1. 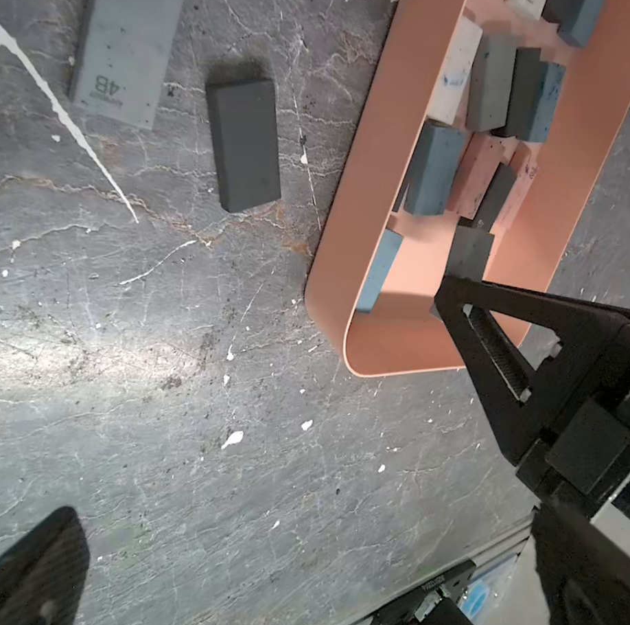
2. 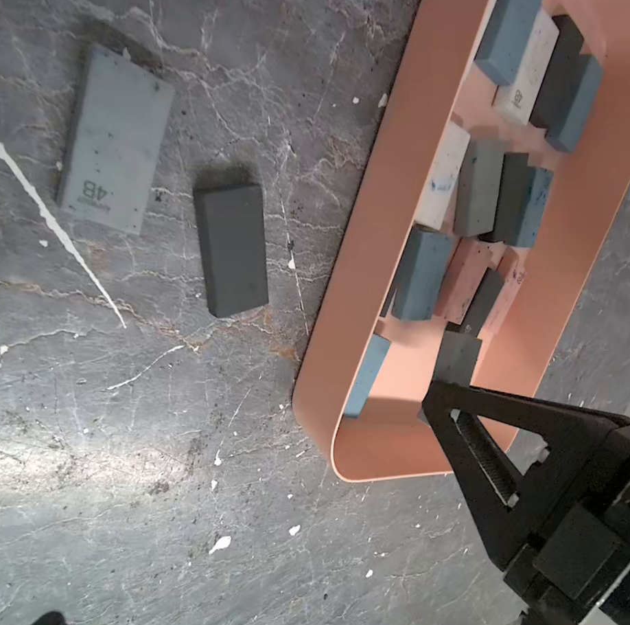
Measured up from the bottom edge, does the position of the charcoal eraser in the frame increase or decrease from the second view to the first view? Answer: Increase
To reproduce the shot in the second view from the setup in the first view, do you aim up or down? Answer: Up
